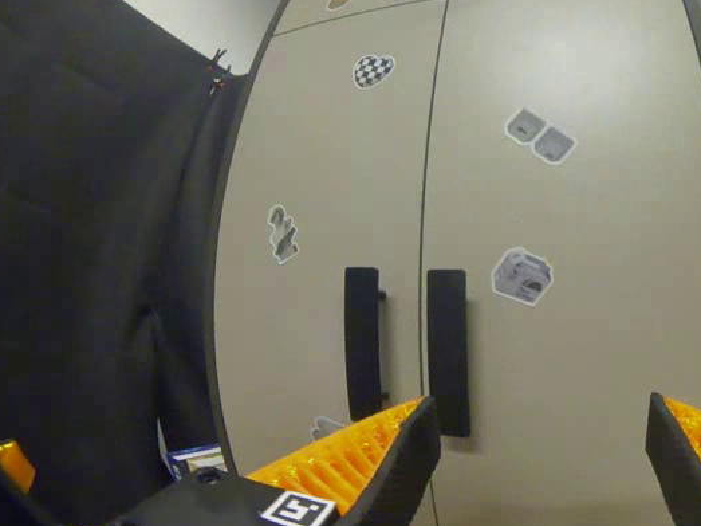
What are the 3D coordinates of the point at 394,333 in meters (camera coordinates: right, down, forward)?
(0.034, 0.065, 0.354)

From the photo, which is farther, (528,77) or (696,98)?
(528,77)

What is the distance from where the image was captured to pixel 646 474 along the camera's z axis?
231 mm

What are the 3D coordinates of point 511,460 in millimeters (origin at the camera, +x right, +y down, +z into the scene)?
(107, 179, 291)

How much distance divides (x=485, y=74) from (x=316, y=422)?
39.6 centimetres

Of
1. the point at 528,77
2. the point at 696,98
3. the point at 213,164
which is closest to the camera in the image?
the point at 696,98

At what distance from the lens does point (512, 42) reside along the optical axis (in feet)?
1.058

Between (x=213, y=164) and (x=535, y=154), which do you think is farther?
(x=213, y=164)

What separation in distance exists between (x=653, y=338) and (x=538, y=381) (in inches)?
3.60

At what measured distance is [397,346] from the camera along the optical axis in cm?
35.2

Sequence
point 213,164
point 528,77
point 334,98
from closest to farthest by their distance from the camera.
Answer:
1. point 528,77
2. point 334,98
3. point 213,164

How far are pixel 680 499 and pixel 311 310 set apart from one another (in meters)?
0.349

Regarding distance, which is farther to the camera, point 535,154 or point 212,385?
point 212,385

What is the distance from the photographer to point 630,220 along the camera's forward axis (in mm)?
253

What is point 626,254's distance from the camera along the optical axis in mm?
253

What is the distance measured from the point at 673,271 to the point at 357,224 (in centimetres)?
26.4

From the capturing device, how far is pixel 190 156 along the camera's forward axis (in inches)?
50.35

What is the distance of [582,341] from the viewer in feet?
0.875

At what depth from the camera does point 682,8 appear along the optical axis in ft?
0.756

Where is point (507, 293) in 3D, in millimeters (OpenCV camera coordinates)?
(114, 26, 301)

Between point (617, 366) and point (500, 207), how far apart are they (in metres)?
0.162

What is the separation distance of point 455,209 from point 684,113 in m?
0.204

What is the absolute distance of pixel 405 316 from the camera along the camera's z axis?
34.8 cm
